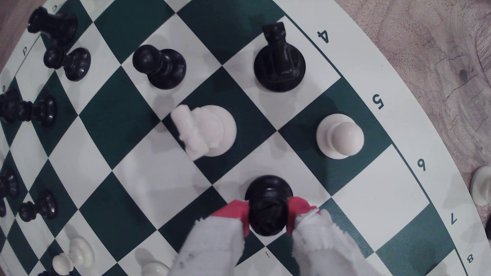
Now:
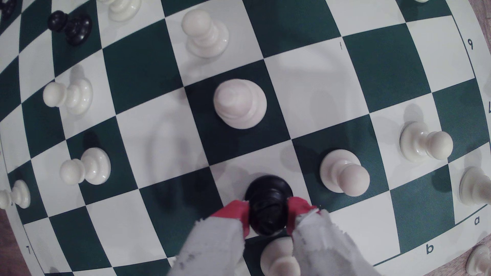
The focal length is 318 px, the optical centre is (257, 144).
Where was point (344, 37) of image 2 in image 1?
[268, 246]
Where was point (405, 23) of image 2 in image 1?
[331, 197]
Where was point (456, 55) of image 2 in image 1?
[402, 194]
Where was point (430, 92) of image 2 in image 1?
[373, 252]
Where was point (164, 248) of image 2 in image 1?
out of view
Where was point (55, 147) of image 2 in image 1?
out of view
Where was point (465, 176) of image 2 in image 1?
out of view
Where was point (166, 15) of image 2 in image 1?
[117, 260]
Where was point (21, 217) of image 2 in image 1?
out of view
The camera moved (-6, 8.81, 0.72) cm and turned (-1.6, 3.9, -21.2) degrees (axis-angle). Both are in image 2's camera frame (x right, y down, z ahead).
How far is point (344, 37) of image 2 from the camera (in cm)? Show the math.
Match in image 1: (268, 246)
Lens distortion: too large to triangulate
Depth ≈ 13.1 cm
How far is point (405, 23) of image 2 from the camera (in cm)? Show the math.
Match in image 1: (331, 197)
Lens distortion: too large to triangulate
Depth ≈ 12.9 cm
